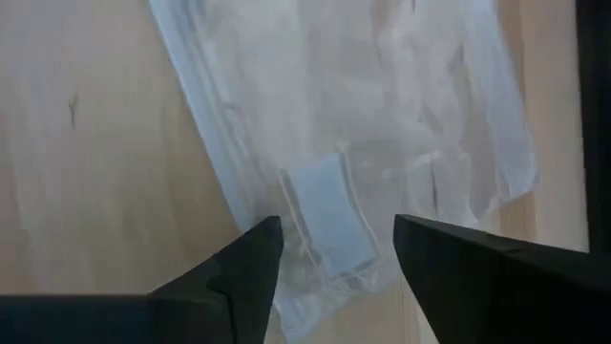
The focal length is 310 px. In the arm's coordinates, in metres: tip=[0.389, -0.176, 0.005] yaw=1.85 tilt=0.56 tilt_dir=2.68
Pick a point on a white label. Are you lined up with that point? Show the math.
White label: at (328, 215)
Where the gripper would land: (336, 226)
Gap right in the picture ≈ 0.002 m
Gap up in the picture ≈ 0.003 m
Picture right, in the arm's axes = (cos(yaw), sin(yaw)) = (cos(1.85), sin(1.85)) = (-0.276, 0.961)
Picture up, in the arm's axes = (-sin(yaw), cos(yaw)) = (-0.961, -0.276)
Move = gap right × picture right + gap up × picture up = 0.002 × (-0.276, 0.961) + 0.003 × (-0.961, -0.276) = (-0.003, 0.001) m
New position = tip + move = (0.389, -0.176) + (-0.003, 0.001) = (0.386, -0.175) m
Length of the move = √((-0.003)² + 0.001²) = 0.003 m
Lined up (within 0.02 m)? 0.003 < 0.02, so yes
